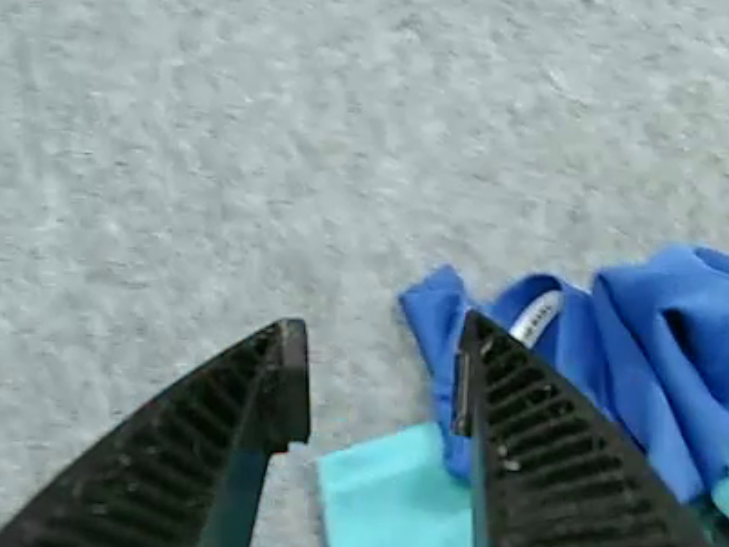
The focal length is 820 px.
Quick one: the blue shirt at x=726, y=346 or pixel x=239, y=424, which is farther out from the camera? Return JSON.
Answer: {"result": "blue shirt at x=726, y=346"}
